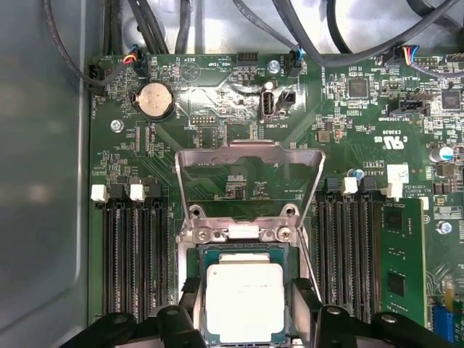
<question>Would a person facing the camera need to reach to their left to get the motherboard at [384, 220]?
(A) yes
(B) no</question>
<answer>A</answer>
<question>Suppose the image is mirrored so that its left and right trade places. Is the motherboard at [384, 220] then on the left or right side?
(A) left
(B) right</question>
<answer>A</answer>
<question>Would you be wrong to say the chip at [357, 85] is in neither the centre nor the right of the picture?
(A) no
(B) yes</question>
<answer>B</answer>
